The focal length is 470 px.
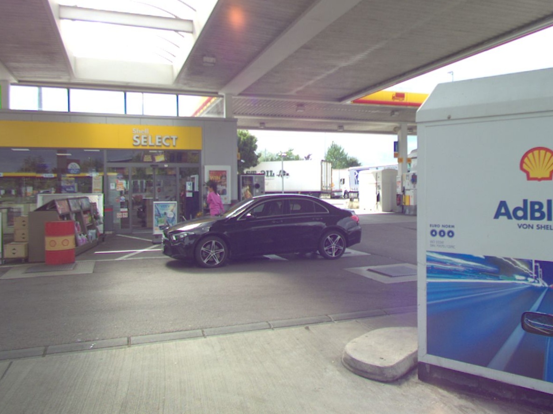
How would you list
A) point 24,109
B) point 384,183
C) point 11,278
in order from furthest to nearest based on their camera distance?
point 384,183
point 24,109
point 11,278

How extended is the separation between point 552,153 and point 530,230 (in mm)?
527

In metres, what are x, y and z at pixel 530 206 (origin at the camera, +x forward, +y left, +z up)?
(3.12, -1.73, 0.01)

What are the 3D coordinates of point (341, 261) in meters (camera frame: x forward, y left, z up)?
(10.35, -1.44, -1.16)

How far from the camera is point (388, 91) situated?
19.7 metres

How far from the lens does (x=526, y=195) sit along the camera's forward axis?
124 inches

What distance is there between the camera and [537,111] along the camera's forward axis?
3063 millimetres

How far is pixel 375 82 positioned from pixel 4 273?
12126 millimetres

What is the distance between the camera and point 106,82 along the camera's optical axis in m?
15.3

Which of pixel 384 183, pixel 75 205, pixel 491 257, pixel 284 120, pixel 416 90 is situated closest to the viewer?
pixel 491 257

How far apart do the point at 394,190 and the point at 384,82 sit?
39.9 ft

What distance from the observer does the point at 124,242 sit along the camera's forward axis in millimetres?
14329

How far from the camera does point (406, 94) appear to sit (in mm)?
20056

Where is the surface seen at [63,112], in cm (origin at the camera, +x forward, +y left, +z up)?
(1537, 686, 300)

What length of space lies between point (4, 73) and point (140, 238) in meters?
6.17

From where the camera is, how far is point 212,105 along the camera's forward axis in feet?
63.0

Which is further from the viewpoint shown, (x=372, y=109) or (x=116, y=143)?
(x=372, y=109)

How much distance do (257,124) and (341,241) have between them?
54.6 feet

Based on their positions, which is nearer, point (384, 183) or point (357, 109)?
point (357, 109)

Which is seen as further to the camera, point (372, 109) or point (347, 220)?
point (372, 109)

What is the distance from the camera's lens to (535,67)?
3095 millimetres

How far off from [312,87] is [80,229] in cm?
895

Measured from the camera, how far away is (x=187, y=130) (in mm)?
16751
